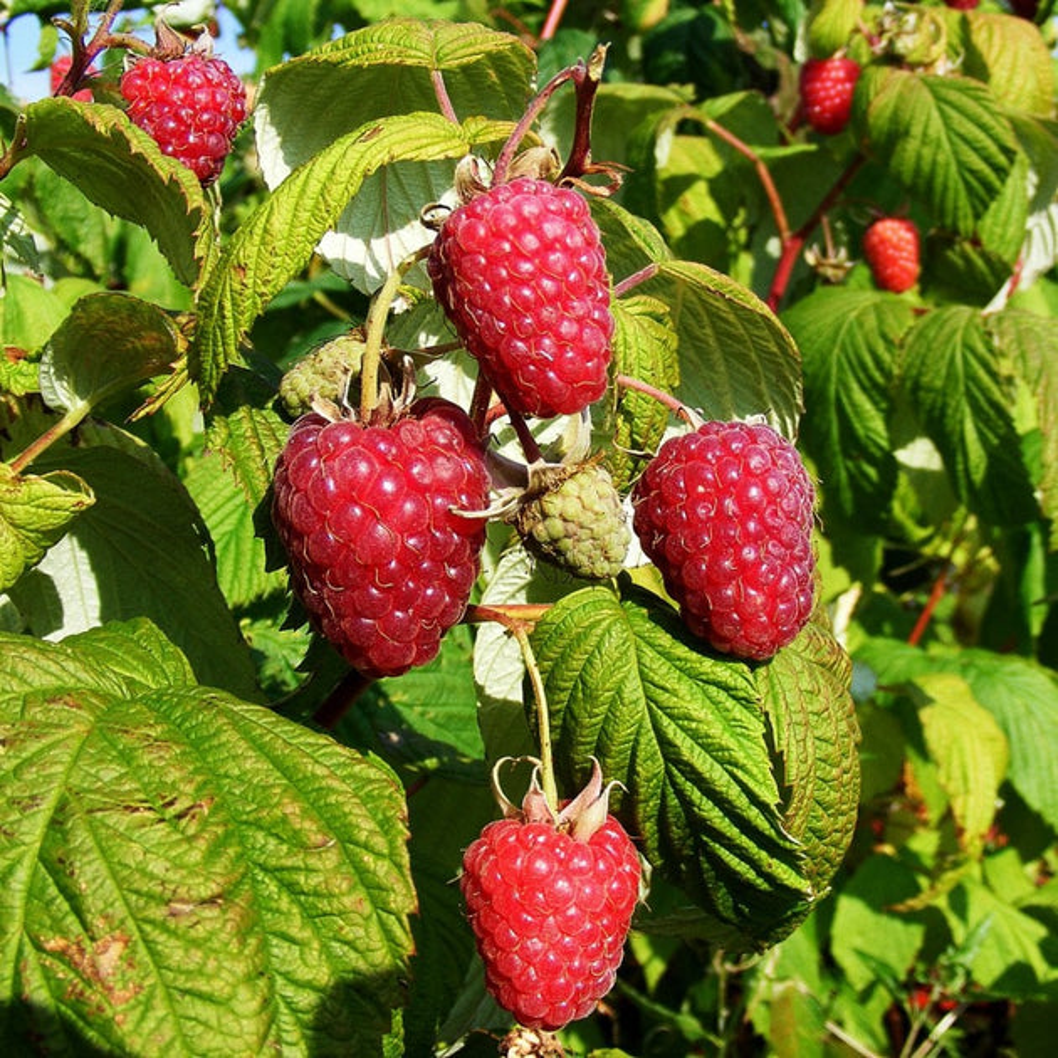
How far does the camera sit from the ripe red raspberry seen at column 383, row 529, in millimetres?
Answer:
about 178 mm
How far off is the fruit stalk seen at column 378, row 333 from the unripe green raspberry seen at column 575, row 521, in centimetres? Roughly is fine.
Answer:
about 3 cm
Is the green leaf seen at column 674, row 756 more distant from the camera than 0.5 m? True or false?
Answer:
false
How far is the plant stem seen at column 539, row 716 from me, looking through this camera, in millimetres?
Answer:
about 189 mm
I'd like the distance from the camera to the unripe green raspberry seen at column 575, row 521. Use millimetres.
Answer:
about 183 mm
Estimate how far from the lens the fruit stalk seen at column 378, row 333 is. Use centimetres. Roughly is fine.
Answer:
about 18 cm
